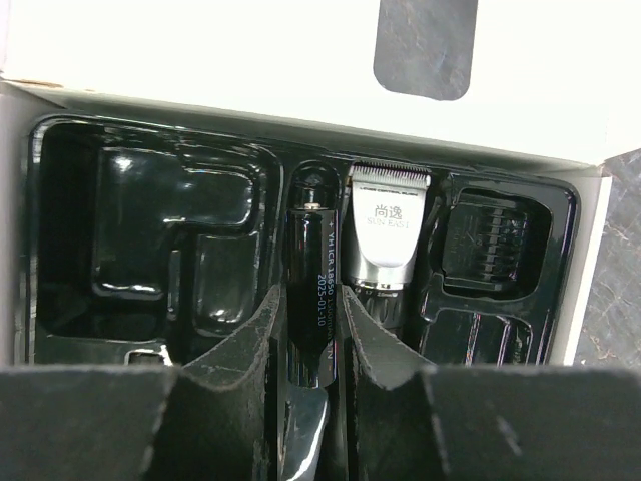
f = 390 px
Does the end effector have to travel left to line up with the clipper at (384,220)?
No.
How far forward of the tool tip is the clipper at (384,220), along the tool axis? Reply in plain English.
The forward distance from the fingertips along the gripper's pointing direction to the clipper at (384,220) is 5.2 centimeters.
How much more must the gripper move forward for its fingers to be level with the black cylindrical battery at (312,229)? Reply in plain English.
Along the gripper's pointing direction, the black cylindrical battery at (312,229) lies ahead of the fingertips by 0.8 centimeters.
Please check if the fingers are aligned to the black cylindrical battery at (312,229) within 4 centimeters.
Yes.
